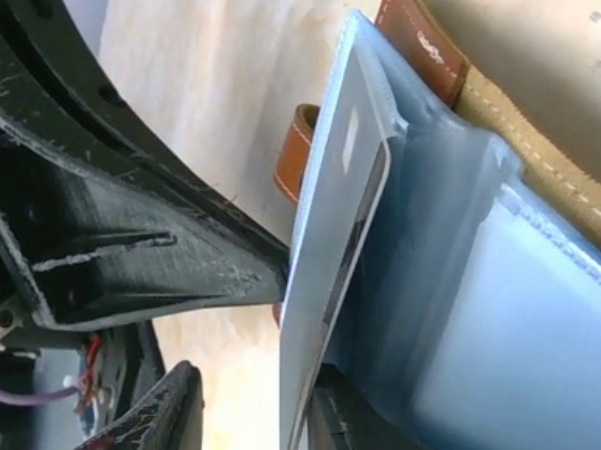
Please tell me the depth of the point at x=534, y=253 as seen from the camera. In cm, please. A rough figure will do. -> 11
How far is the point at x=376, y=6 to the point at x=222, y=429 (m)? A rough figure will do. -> 0.16
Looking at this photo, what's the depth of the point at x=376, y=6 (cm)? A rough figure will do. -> 18
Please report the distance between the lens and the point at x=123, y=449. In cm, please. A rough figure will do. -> 9
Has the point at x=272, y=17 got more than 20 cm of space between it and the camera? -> Yes
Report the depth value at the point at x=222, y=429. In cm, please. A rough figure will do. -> 25
